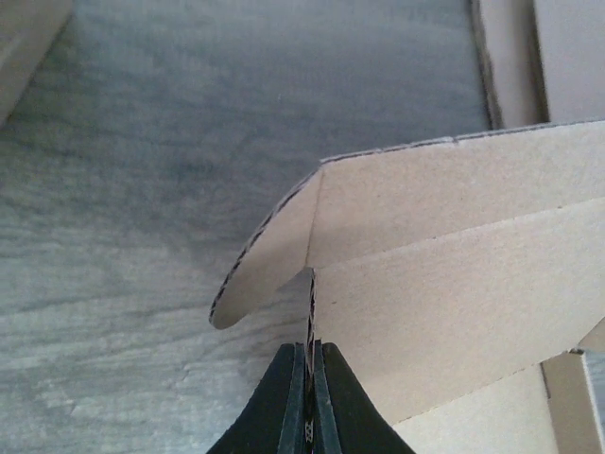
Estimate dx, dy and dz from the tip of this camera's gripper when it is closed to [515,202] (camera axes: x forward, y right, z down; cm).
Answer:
(1.2, 6.0, -4.3)

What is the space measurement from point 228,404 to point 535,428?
0.215 metres

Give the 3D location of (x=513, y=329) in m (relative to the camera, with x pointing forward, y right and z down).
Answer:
(0.177, 0.100, 0.048)

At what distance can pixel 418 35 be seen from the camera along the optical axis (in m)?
0.348

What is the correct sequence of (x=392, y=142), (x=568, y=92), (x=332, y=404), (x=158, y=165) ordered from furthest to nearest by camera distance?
1. (x=568, y=92)
2. (x=392, y=142)
3. (x=158, y=165)
4. (x=332, y=404)

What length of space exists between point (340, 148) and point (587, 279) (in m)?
0.182

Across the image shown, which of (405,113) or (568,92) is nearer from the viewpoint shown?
(405,113)

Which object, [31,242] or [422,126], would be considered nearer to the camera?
[31,242]

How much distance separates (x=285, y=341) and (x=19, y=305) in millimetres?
158

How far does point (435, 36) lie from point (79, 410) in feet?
1.342

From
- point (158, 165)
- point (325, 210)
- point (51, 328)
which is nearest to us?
point (325, 210)

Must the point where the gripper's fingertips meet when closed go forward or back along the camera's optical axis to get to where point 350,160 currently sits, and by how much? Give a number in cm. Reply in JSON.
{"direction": "back", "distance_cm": 1.9}

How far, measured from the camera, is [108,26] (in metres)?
0.267

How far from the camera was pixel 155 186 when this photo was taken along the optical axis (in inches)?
9.74

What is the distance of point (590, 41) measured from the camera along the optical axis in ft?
1.198

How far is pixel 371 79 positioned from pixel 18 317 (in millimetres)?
305

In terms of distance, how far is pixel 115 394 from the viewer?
0.693 ft

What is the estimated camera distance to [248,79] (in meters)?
0.287

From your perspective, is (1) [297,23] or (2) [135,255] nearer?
(2) [135,255]

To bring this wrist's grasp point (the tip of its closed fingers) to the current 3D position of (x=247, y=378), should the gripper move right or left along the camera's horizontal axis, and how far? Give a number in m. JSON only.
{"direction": "left", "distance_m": 0.038}

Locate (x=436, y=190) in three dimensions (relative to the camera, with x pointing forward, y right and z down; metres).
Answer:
(0.091, 0.032, -0.010)

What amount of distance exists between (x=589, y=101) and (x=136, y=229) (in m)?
0.409

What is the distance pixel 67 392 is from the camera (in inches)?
8.09

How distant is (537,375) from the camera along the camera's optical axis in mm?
270

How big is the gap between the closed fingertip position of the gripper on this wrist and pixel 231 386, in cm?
15.5

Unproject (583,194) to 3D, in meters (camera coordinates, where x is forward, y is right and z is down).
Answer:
(0.119, 0.090, -0.012)

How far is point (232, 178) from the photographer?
0.263m
